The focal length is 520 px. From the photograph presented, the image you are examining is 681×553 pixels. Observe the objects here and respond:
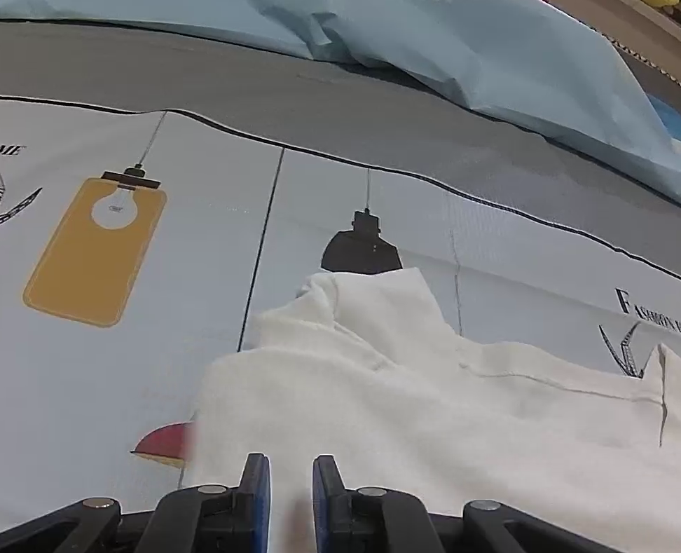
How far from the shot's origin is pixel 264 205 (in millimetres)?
351

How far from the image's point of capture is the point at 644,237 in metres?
0.493

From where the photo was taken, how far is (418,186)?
416 millimetres

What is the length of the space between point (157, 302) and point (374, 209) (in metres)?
0.175

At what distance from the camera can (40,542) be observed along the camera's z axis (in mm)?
70

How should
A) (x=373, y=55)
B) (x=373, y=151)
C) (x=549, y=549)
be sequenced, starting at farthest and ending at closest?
1. (x=373, y=55)
2. (x=373, y=151)
3. (x=549, y=549)

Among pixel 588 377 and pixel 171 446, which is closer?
pixel 171 446

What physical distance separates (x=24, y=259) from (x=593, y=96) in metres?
0.578

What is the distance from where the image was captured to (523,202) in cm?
45.0

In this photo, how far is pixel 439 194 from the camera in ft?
1.370

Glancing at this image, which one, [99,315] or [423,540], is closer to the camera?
[423,540]

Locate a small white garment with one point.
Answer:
[454,424]

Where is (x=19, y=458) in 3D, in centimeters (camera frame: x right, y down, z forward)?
(-15.0, 8.2, 20.0)

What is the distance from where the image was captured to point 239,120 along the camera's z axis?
1.336ft

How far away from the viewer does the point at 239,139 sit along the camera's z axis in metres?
0.392

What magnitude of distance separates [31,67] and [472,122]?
434 millimetres

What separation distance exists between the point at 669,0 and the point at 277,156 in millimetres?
1136

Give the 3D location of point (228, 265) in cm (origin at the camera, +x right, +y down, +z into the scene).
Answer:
(-6.7, -0.7, 30.9)
